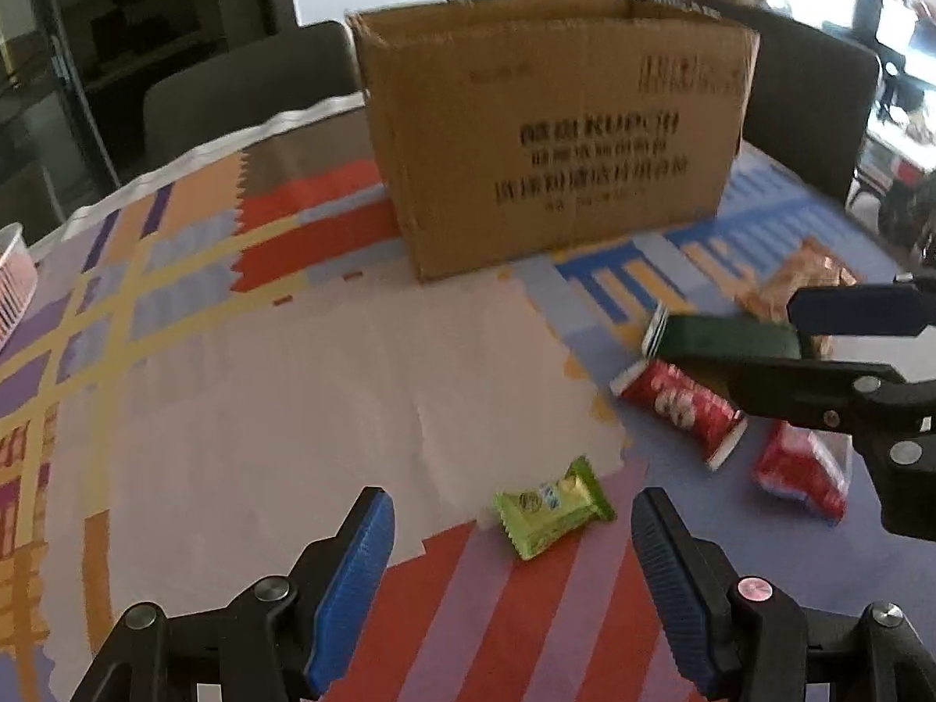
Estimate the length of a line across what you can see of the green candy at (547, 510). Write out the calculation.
Physical size ≈ 4.4 cm
Edges: (503, 532), (600, 484)
Apparent size = sqrt((600 - 503)^2 + (532 - 484)^2) = 108 px
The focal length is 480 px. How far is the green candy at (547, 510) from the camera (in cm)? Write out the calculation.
Depth = focal length * physical size / apparent size = 480 * 4.4 / 108 = 19.6 cm
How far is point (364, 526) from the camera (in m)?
0.097
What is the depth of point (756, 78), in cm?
62.6
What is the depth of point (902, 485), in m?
0.065
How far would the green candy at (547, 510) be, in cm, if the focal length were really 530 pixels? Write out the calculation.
Depth = focal length * physical size / apparent size = 530 * 4.4 / 108 = 21.6 cm
